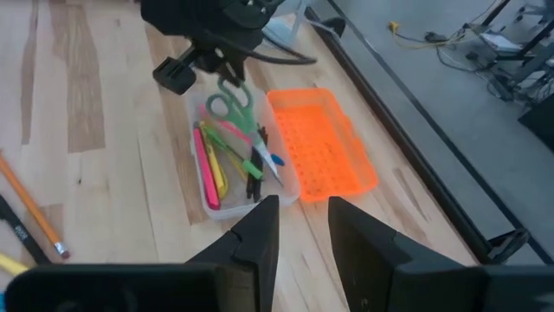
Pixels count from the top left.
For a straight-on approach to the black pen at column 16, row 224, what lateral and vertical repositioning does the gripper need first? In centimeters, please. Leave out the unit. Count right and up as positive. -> -30.8, -12.4
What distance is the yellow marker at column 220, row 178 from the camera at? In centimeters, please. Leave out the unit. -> 39.4
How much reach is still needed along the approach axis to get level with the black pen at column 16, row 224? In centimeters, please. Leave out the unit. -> 17.4
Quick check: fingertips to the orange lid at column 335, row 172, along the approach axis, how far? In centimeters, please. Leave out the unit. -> 33.5
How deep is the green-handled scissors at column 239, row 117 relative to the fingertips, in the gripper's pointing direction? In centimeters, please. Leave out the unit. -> 33.7
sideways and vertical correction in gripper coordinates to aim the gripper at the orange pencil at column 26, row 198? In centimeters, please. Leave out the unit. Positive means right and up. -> -31.4, -10.6
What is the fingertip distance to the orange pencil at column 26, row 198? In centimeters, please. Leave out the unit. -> 38.9
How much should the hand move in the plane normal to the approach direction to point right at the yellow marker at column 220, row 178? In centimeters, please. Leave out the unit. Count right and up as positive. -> -9.2, -10.9
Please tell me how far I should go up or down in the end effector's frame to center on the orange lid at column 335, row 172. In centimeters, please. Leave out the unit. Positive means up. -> -12.9
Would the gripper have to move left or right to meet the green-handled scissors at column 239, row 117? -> left
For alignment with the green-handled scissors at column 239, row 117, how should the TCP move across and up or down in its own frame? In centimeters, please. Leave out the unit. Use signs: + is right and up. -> -7.1, -3.8
